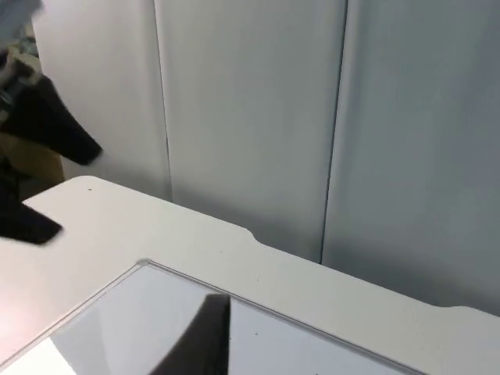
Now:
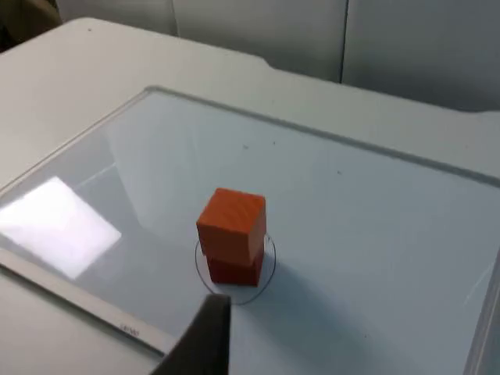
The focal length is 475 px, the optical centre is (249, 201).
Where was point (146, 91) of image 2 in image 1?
[138, 264]
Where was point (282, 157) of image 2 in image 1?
[265, 350]
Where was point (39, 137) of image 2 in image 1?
[29, 313]
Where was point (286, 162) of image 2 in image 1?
[268, 357]
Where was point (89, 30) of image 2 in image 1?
[89, 189]
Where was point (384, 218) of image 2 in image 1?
out of view
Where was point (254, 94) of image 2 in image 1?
[240, 272]
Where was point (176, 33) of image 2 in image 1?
[171, 195]
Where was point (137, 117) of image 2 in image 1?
[127, 294]
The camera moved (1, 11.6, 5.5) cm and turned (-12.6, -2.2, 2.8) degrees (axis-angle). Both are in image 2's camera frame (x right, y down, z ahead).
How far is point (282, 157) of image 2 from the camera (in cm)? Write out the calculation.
In image 1: (265, 350)
Lens distortion: small
With the camera's turn undone = (265, 350) rotated by (12.6, 2.2, -2.8) degrees = (287, 240)
Disparity in y = 240 - 157 = 83 px
Pixels from centre = 240 - 201 = 39 px
Depth = (focal length * move down - pixels from centre * move ahead) / disparity = (475 * 11.6 - 39 * 5.5) / 83 = (5510 - 214.5) / 83 = 5295.5 / 83 = 63.8 cm
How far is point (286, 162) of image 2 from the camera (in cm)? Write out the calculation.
In image 1: (268, 357)
Lens distortion: small
With the camera's turn undone = (268, 357) rotated by (12.6, 2.2, -2.8) degrees = (290, 246)
Disparity in y = 246 - 162 = 84 px
Pixels from centre = 246 - 201 = 45 px
Depth = (focal length * move down - pixels from centre * move ahead) / disparity = (475 * 11.6 - 45 * 5.5) / 84 = (5510 - 247.5) / 84 = 5262.5 / 84 = 62.6 cm
